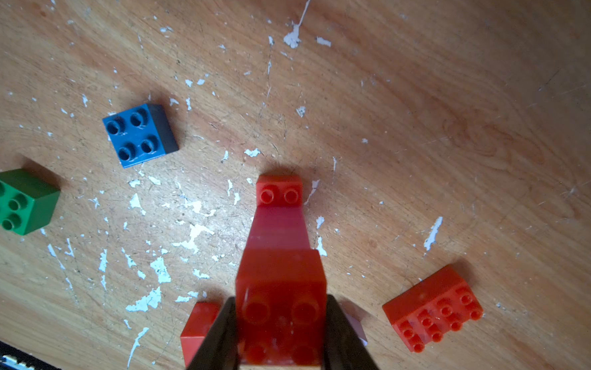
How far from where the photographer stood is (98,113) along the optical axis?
5.86 inches

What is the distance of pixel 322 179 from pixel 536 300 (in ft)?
0.70

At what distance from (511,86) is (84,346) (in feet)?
1.32

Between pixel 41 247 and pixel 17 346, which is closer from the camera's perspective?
pixel 41 247

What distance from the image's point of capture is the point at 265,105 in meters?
0.15

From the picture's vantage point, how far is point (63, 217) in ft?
0.54

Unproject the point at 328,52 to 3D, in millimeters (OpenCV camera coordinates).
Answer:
(21, -83, 150)

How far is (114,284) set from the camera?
0.18m

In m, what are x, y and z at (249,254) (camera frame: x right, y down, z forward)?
(-0.018, 0.024, 0.083)

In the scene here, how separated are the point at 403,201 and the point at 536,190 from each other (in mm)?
101

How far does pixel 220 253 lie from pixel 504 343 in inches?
10.56

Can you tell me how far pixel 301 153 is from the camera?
0.17 metres

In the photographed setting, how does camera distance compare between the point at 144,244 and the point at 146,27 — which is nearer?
the point at 146,27

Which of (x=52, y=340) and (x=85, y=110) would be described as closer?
(x=85, y=110)

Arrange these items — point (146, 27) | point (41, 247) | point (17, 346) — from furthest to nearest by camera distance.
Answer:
1. point (17, 346)
2. point (41, 247)
3. point (146, 27)

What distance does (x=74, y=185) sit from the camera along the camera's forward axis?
6.30 inches

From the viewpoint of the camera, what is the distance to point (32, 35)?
13.4 cm

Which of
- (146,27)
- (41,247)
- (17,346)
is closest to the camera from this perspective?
(146,27)

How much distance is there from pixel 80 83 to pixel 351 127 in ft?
0.63

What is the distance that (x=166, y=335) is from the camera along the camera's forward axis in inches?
7.81

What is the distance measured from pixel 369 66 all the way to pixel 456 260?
161 mm

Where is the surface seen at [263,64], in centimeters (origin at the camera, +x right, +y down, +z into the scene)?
(-2.2, -7.6, 14.9)

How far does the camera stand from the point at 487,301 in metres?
0.21
